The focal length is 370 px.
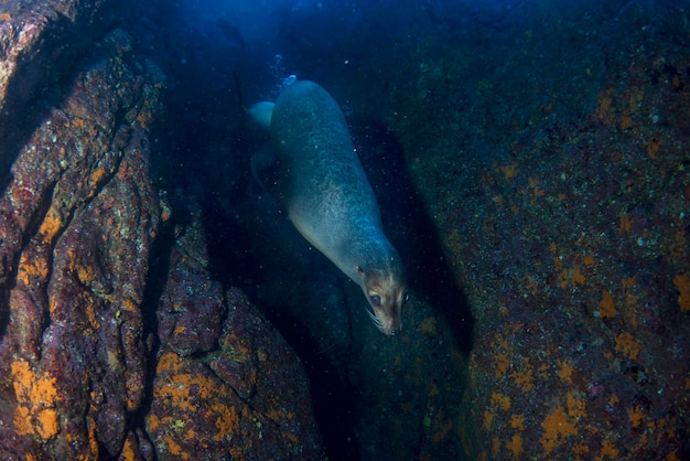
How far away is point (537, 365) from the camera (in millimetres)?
3023

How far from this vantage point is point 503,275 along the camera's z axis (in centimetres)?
348

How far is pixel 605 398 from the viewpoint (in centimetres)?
269

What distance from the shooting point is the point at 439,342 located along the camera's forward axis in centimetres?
434

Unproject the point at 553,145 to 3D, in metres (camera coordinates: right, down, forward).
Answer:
(1.91, -0.78, 3.43)

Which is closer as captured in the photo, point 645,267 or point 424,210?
point 645,267

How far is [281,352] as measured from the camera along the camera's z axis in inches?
134

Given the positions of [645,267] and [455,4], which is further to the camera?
[455,4]

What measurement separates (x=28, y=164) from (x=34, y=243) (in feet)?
1.70

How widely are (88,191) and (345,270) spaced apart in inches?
84.9

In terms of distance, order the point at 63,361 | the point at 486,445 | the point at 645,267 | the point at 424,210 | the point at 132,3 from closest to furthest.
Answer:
the point at 63,361
the point at 645,267
the point at 486,445
the point at 424,210
the point at 132,3

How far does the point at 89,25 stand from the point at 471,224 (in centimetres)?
419

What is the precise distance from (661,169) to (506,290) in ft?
4.89

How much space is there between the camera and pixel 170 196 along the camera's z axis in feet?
12.0

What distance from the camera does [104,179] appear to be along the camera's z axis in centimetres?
285

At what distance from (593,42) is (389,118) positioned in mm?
2469

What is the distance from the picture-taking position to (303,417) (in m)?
3.27

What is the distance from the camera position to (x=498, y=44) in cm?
486

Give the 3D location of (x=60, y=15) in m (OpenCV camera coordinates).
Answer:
(-2.19, -1.65, 2.88)

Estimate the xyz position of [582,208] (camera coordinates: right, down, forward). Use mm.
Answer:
(1986, -180, 3129)

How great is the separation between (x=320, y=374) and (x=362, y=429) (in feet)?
2.88

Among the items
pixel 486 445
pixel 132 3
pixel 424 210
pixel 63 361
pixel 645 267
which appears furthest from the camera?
pixel 132 3

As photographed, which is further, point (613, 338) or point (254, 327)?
point (254, 327)
